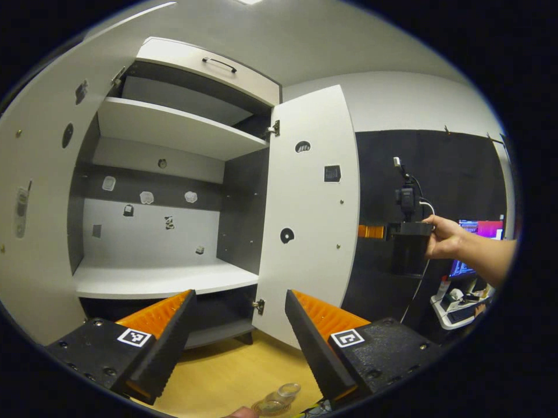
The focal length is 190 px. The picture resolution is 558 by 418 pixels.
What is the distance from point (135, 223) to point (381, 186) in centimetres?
136.2

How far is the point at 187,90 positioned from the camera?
39.5 centimetres

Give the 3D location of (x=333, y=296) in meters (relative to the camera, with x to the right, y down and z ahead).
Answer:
(0.121, 0.201, 0.333)

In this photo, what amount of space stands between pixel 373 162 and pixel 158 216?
52.41 inches

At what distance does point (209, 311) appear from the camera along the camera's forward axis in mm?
500

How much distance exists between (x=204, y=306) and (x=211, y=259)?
0.675 feet

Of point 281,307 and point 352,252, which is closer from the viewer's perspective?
point 352,252

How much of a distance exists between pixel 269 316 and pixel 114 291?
388mm

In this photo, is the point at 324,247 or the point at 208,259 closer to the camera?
the point at 324,247

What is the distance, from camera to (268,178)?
50.1 centimetres

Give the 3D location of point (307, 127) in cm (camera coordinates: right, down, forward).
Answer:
(8.1, -23.2, 42.8)

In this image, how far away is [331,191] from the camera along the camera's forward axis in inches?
14.88

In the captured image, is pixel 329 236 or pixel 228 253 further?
pixel 228 253

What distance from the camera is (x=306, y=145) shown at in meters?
0.429

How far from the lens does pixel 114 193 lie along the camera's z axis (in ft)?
1.239

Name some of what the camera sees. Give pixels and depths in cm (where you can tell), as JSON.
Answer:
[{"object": "bottle", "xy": [278, 399]}, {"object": "cabinet", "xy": [161, 232], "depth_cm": 49.8}, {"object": "wooden tabletop", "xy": [220, 372]}]

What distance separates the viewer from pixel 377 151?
1.159m

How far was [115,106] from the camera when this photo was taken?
0.718 feet
